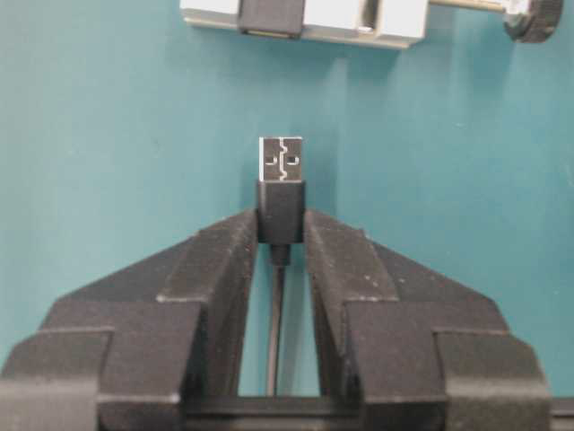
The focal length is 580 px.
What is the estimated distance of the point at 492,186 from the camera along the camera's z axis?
18.3 centimetres

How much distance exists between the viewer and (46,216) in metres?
0.161

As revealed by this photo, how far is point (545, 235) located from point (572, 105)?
0.138ft

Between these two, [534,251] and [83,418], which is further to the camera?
[534,251]

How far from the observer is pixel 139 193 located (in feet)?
0.543

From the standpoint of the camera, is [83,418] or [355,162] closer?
[83,418]

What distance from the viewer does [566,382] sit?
19.7cm

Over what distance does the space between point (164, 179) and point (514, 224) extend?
0.363ft

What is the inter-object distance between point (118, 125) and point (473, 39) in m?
0.108

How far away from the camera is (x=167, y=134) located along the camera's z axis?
0.539ft

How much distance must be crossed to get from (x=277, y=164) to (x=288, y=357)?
2.39 inches

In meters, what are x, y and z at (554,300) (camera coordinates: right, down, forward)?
(0.090, 0.025, 0.193)

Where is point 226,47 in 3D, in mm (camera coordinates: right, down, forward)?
(-16, -50, 164)

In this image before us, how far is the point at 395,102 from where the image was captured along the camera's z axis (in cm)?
17.4

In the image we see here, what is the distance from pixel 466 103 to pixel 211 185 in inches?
3.21

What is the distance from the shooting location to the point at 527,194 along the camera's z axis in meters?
0.186

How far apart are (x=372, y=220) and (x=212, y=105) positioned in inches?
2.36

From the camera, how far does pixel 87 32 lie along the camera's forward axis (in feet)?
0.515

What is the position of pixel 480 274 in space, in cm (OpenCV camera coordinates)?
(6.3, 1.6, 18.8)

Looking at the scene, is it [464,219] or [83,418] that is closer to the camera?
[83,418]

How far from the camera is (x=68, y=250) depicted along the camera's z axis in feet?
0.538
